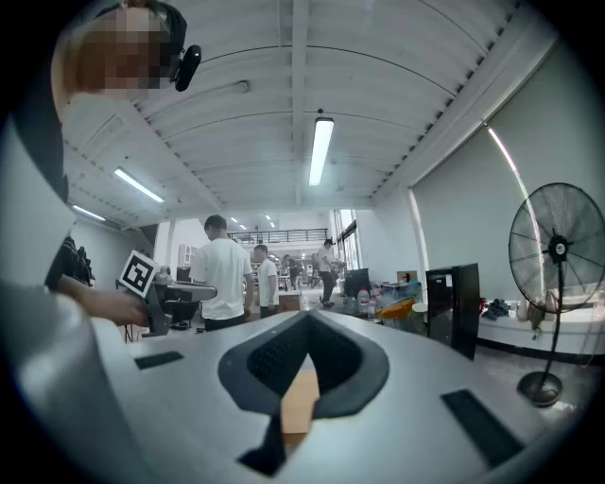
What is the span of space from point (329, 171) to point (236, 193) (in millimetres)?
2079

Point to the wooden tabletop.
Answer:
(301, 402)

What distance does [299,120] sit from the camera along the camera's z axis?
130.0cm

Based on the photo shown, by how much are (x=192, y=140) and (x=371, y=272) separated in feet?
16.20

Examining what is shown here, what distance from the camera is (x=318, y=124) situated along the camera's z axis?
3.967 ft

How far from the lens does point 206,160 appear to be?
183.0 centimetres

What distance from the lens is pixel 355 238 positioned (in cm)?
578.6

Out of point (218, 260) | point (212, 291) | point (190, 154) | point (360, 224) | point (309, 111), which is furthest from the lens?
point (360, 224)

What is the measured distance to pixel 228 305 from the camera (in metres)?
1.04

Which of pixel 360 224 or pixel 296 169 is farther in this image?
pixel 360 224

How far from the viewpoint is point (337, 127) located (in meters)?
1.57

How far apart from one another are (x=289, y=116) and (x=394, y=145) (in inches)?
65.45

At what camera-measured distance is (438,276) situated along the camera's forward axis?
1069mm

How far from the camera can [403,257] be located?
259.4 cm

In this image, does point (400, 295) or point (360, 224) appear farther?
point (360, 224)

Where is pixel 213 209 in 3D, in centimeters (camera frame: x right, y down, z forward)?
(-243.6, -76.4, 316.4)

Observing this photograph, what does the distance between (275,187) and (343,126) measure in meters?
1.82

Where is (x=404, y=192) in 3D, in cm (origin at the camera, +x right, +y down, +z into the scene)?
(191.5, -94.9, 247.0)
